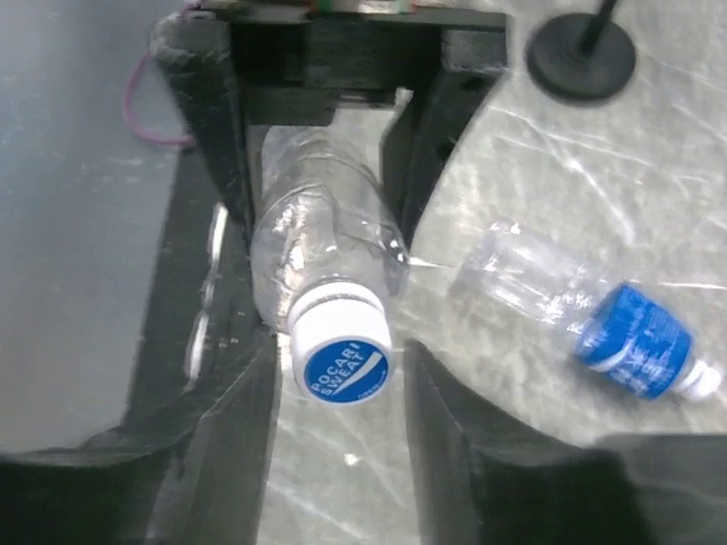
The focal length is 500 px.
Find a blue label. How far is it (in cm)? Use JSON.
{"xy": [346, 370], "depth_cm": 14.1}
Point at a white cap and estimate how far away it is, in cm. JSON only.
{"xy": [338, 325], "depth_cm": 13.7}
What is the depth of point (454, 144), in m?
0.183
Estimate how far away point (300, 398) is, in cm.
41.6
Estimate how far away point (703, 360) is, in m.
0.418
